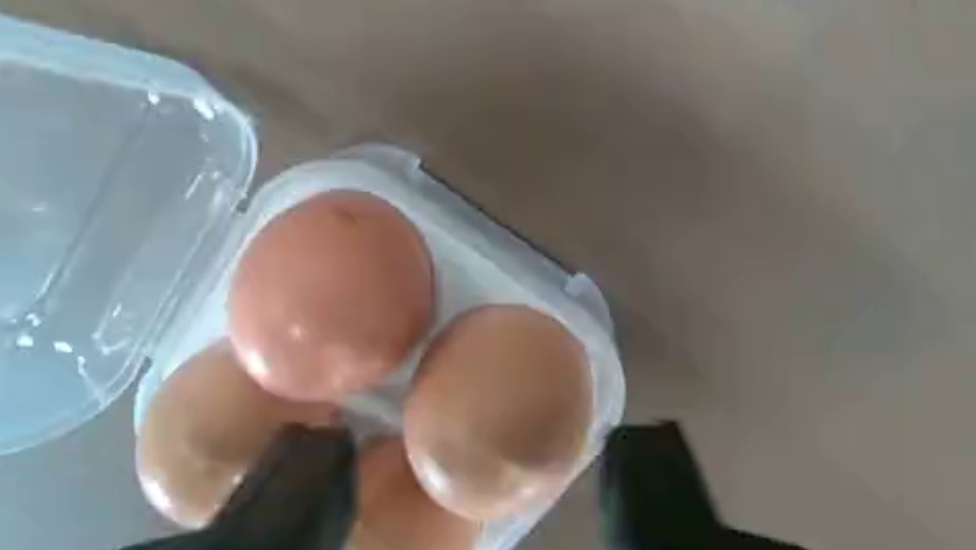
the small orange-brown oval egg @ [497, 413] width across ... 1.6 inches
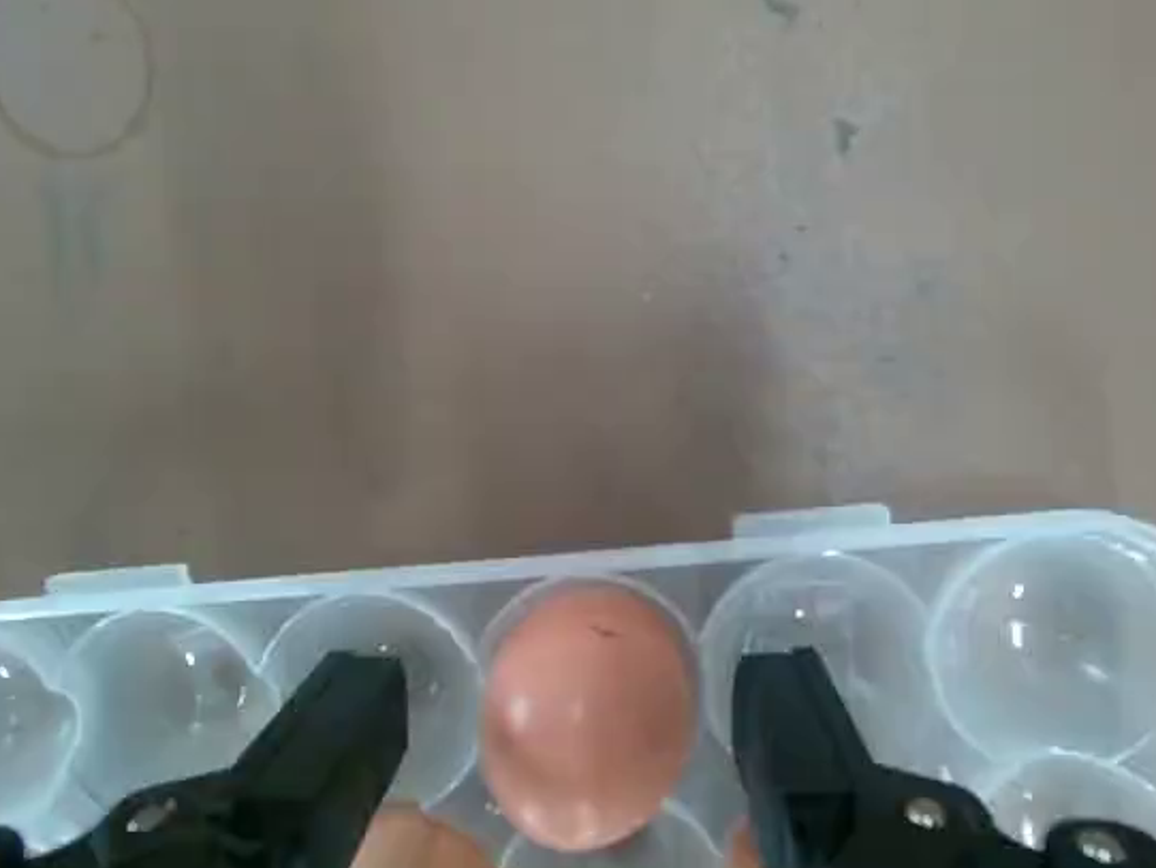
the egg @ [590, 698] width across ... 1.6 inches
